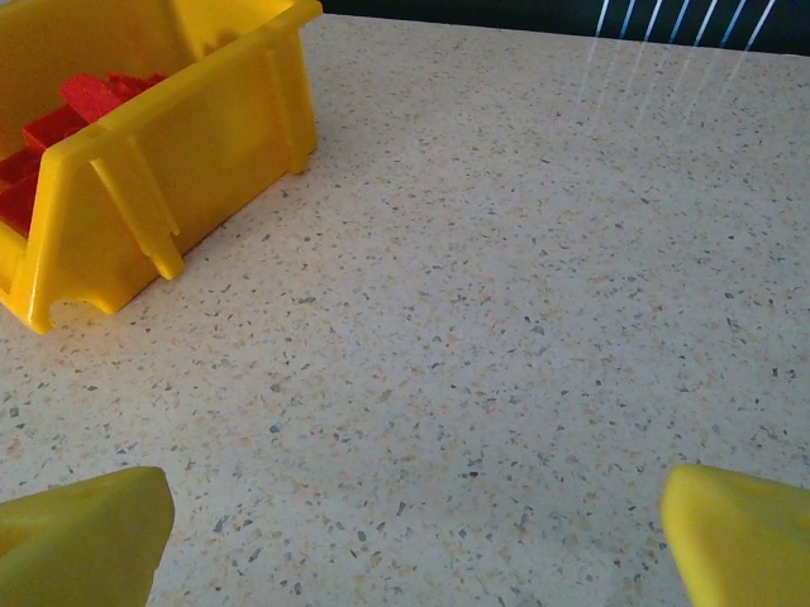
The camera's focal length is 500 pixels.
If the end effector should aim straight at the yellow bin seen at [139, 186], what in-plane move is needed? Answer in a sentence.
Along its own axes, the gripper should go toward the yellow bin seen at [139, 186] by 103 millimetres left and 31 millimetres up.
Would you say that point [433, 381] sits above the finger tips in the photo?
Yes.
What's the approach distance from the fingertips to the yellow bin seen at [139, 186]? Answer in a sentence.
The forward offset of the yellow bin seen at [139, 186] from the gripper's fingertips along the tool axis is 119 millimetres.
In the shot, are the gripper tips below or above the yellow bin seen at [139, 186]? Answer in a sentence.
In the shot, the gripper tips are below the yellow bin seen at [139, 186].
